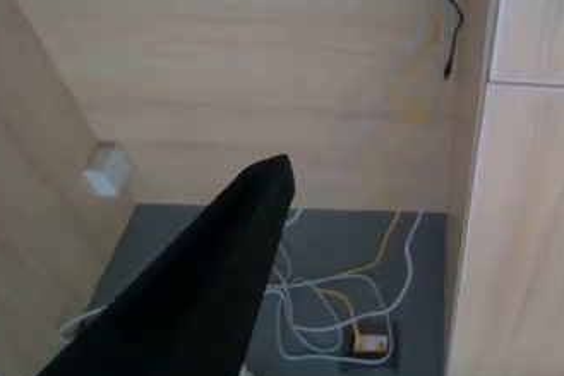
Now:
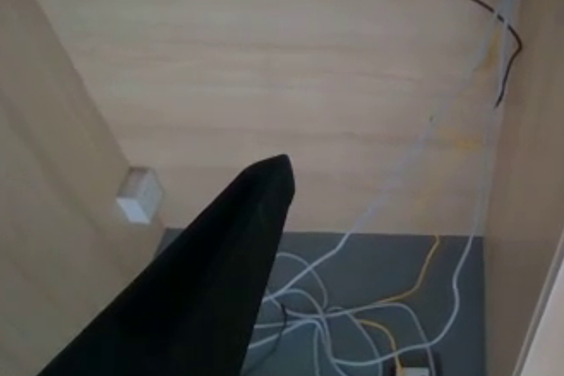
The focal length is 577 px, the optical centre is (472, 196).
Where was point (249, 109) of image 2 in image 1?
[210, 82]
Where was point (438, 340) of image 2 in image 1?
[393, 307]
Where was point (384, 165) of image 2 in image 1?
[344, 139]
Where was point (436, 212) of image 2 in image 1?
[397, 187]
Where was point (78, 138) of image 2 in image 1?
[43, 109]
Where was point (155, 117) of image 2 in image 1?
[120, 91]
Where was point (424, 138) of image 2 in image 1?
[380, 112]
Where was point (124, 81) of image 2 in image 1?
[88, 55]
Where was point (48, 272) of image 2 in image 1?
[13, 236]
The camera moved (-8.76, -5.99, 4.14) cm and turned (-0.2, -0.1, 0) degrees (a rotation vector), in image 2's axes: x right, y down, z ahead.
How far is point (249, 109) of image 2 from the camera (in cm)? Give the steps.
Same point in image 1: (210, 82)
Lens distortion: small
Corrected for the turn = (210, 82) rotated by (0.2, 0.1, 0) degrees = (211, 80)
Parallax in x = 211 - 249 = -38 px
Pixels from centre = 211 - 472 = -261 px
Depth = (focal length × move right - pixels from centre × move ahead) / parallax = (577 × (-8.76) - (-261) × 4.14) / (-38) = (-5054.52 - (-1080.54)) / (-38) = -3973.98 / (-38) = 104.6 cm
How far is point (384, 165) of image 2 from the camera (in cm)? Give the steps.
Same point in image 1: (344, 139)
Lens distortion: small
Corrected for the turn = (344, 139) rotated by (0.2, 0.1, 0) degrees = (345, 137)
Parallax in x = 345 - 384 = -39 px
Pixels from centre = 345 - 472 = -127 px
Depth = (focal length × move right - pixels from centre × move ahead) / parallax = (577 × (-8.76) - (-127) × 4.14) / (-39) = (-5054.52 - (-525.78)) / (-39) = -4528.74 / (-39) = 116.1 cm
